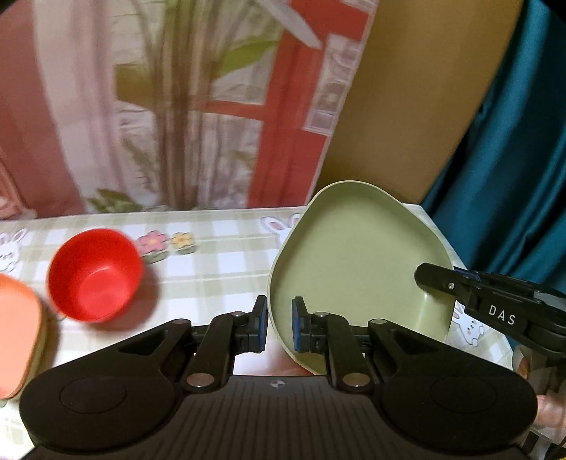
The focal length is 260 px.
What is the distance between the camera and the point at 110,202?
38.0 centimetres

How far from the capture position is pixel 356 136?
1.527 feet

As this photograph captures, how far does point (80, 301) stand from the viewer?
0.24 metres

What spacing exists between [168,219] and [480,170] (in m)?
0.61

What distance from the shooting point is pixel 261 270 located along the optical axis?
0.34 meters

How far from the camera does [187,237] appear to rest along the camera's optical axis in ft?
1.17

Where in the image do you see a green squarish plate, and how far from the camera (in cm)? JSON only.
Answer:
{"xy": [357, 269], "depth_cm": 18.8}

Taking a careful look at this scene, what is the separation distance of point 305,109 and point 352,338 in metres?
0.33

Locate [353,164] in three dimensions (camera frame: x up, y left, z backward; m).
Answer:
(0.151, -0.154, -0.514)

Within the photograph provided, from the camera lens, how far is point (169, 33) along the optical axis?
20.4 cm

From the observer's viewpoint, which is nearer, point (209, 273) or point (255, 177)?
point (209, 273)

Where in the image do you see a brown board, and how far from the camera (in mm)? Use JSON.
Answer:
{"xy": [407, 105], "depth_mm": 407}

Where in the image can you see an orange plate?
(16, 329)

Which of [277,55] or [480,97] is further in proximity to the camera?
[480,97]

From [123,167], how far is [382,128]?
0.46m

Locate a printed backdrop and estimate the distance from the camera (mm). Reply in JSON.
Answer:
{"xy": [159, 105], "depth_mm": 276}

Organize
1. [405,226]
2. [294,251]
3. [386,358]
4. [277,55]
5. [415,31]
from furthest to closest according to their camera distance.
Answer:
[415,31] → [277,55] → [405,226] → [294,251] → [386,358]

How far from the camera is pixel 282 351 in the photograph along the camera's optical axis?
278mm

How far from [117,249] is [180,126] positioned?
176 mm

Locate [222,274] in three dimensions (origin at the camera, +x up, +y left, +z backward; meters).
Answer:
(-0.045, 0.070, -0.328)

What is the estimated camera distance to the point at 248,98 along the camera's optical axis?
30.5cm

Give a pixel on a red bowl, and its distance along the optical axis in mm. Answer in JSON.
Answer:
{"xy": [94, 276], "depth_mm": 268}
